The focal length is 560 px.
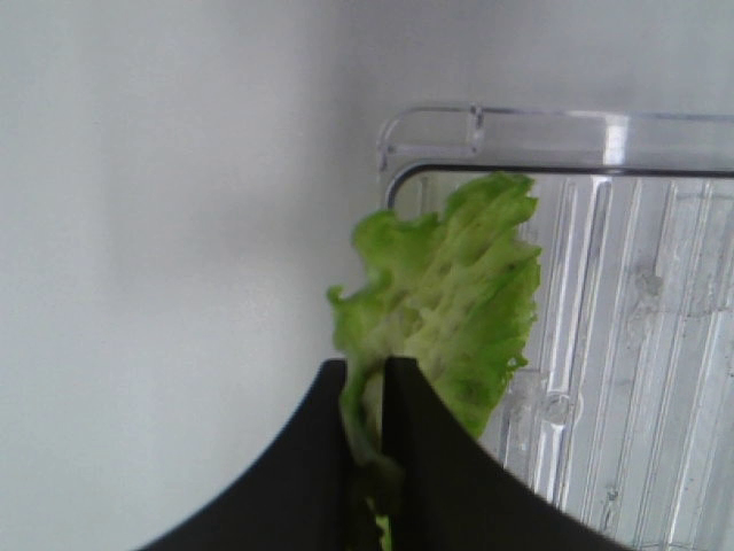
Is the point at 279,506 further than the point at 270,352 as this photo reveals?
No

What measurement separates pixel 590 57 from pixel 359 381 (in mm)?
119

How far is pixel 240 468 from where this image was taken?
0.19m

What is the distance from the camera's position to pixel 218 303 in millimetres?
175

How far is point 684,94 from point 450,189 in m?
0.07

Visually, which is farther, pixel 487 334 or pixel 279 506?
pixel 487 334

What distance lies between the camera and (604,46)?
6.47 inches

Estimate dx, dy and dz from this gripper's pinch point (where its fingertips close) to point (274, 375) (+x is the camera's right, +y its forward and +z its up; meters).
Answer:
(-0.029, 0.062, -0.009)

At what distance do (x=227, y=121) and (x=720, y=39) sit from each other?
0.14 m

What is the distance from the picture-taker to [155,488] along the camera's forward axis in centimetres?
18.9

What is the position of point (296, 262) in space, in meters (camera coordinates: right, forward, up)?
(-0.021, 0.173, -0.004)

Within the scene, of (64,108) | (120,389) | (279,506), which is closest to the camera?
(279,506)

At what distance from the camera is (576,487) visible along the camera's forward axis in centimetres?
20.3

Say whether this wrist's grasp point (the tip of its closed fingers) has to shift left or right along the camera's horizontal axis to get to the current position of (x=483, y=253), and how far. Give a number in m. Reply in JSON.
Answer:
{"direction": "right", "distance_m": 0.032}

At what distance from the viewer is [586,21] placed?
16.2 cm

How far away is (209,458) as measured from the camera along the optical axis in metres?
0.19

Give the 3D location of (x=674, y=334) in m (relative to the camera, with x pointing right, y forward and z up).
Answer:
(0.103, 0.191, -0.028)

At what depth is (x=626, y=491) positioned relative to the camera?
20.5cm

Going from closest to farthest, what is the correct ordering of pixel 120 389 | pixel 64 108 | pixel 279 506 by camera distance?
pixel 279 506, pixel 64 108, pixel 120 389

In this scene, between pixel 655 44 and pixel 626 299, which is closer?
pixel 655 44

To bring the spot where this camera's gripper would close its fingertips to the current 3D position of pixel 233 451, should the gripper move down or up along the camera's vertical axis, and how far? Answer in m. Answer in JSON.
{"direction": "down", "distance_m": 0.035}

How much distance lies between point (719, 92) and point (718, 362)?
0.09 meters

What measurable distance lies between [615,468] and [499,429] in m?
0.05

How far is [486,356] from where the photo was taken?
17.8 cm

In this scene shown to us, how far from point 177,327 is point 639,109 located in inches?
6.09

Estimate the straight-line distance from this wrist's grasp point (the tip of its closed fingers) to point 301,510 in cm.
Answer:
5.4

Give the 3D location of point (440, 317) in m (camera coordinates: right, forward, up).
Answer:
(0.020, 0.149, -0.018)
